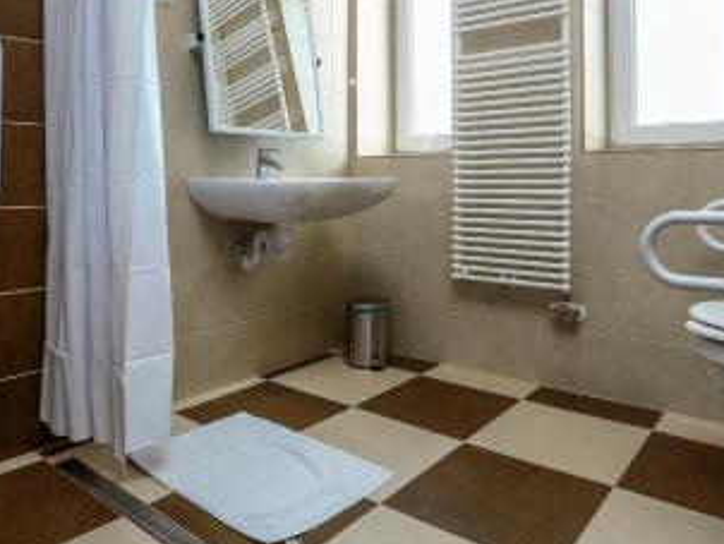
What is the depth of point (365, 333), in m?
2.354
